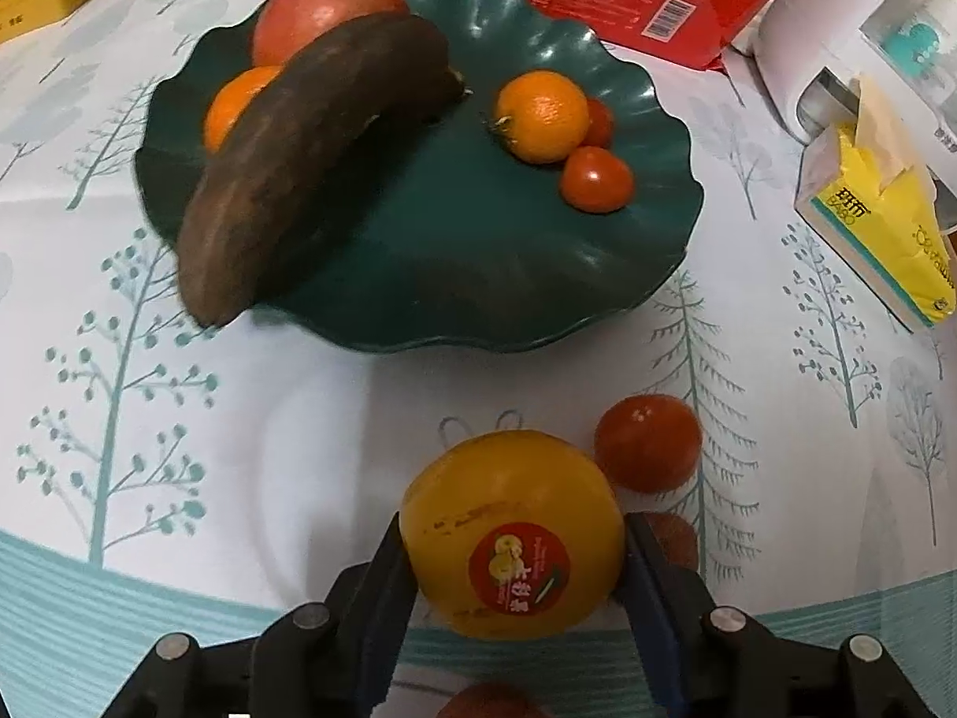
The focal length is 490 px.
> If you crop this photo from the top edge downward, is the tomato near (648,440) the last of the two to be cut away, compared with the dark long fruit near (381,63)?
yes
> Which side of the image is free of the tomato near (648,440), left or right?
left
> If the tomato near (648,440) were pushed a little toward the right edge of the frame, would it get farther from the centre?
yes
